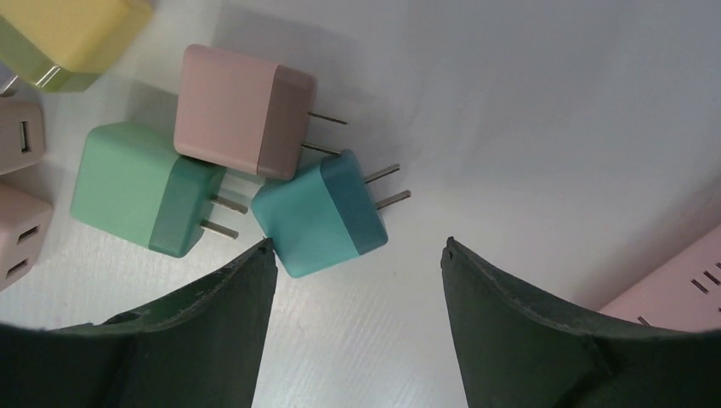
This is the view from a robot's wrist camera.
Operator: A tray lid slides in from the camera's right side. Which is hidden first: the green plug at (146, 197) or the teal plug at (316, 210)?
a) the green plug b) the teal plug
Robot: b
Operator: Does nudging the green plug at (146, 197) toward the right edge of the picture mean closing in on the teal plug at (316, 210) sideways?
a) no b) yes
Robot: b
